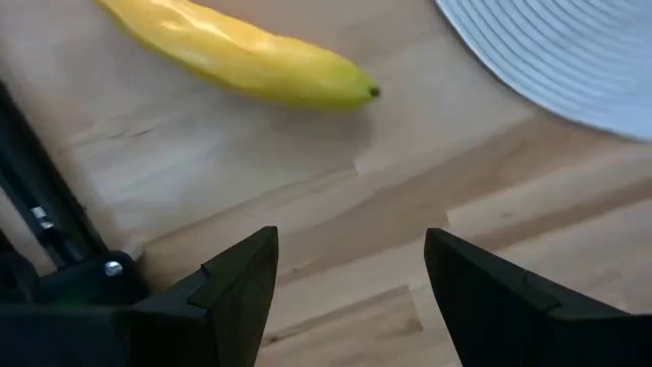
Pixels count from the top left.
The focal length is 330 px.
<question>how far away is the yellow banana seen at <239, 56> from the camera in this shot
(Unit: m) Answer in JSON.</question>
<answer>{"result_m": 0.160}</answer>
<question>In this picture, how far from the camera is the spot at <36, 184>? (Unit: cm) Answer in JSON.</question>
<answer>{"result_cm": 19.0}</answer>
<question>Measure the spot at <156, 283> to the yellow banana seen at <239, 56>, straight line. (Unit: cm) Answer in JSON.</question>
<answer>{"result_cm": 16.7}</answer>
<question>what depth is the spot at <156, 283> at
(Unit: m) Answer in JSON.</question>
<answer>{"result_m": 0.228}</answer>
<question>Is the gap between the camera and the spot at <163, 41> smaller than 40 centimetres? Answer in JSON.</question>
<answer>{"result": true}</answer>
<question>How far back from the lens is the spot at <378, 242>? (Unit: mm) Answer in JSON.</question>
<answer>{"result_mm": 228}</answer>
